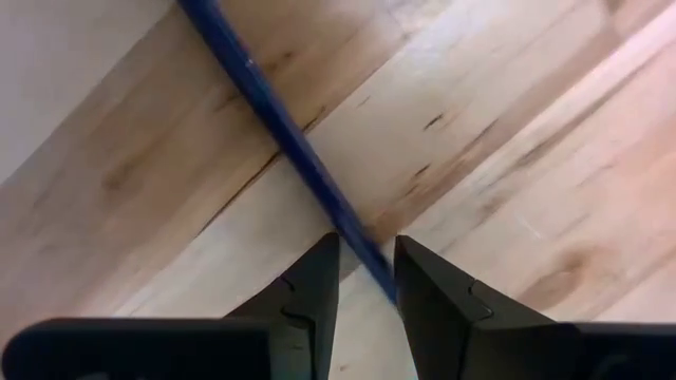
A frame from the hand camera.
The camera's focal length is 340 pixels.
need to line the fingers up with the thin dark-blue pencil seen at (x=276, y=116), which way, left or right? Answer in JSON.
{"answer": "left"}
